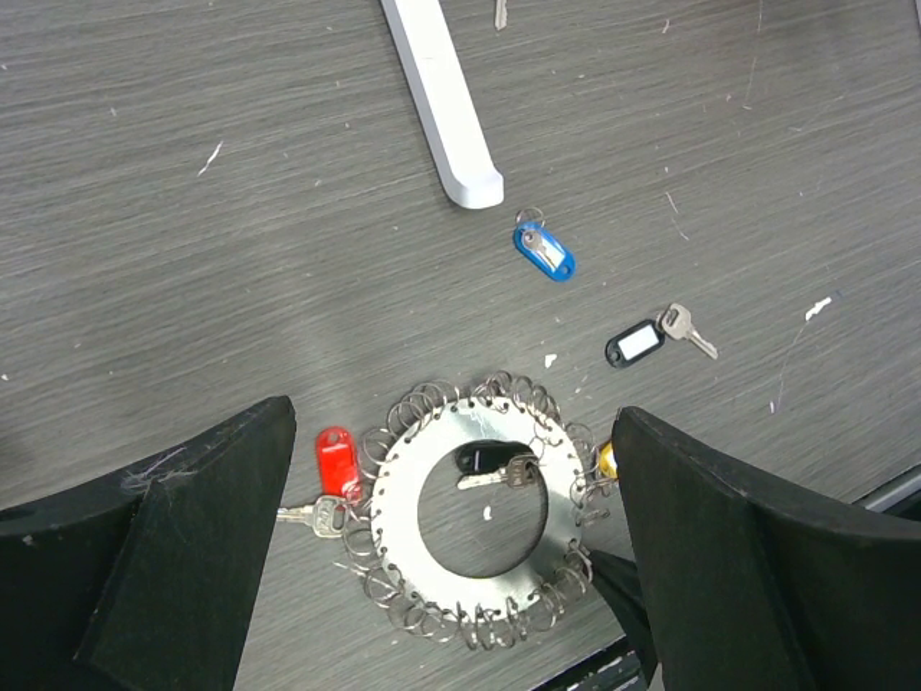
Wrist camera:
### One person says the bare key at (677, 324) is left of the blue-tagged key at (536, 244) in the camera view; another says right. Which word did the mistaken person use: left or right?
left

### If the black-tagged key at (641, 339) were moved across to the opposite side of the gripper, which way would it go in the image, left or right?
left

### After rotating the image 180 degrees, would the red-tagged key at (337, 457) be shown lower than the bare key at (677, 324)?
no

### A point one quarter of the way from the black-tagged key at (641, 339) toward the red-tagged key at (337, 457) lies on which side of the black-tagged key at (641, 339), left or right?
left

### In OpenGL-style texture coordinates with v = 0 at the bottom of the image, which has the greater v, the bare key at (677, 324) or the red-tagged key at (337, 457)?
the bare key

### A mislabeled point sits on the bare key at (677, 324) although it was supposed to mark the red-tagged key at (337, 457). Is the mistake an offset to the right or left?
right

